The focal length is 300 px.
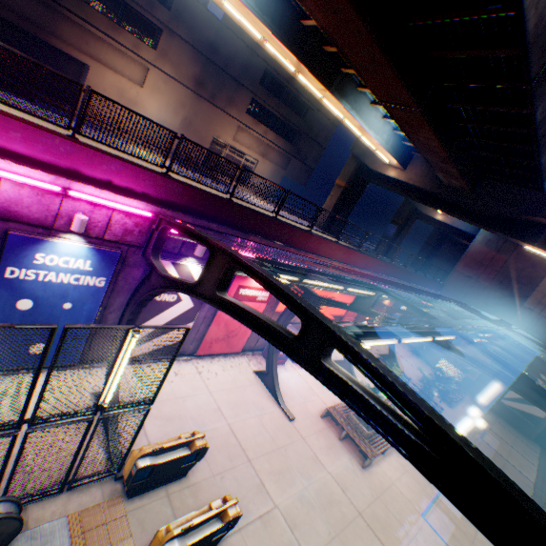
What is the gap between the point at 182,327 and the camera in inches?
266

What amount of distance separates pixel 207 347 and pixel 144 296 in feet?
19.7

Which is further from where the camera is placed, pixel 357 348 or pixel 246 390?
pixel 246 390

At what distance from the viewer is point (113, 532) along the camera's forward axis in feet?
23.6

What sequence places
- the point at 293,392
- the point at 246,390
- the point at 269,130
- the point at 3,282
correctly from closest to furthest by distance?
the point at 3,282
the point at 246,390
the point at 293,392
the point at 269,130

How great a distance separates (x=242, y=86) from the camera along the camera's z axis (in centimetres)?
2911

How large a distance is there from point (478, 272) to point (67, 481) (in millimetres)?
32790

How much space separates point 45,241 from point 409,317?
932 inches

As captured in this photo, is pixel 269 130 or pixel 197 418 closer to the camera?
pixel 197 418

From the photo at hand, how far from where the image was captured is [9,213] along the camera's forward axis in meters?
7.16

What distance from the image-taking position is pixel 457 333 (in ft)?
31.2

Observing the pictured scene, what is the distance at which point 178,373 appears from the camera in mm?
12574

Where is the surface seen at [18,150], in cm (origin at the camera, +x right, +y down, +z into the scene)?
(-565, -274, 667)

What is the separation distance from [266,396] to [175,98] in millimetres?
25742

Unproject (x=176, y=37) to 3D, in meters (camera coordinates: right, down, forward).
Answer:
(-7.81, -19.12, 24.02)

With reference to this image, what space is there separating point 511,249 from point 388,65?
2465 cm

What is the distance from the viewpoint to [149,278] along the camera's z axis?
862cm

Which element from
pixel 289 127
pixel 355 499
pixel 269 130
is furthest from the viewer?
pixel 289 127

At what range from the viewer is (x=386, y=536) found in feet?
34.8

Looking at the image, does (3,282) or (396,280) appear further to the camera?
(396,280)

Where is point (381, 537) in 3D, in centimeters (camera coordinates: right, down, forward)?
(361, 878, 1048)

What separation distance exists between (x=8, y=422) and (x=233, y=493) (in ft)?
21.4

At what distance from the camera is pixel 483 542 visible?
41.2 ft
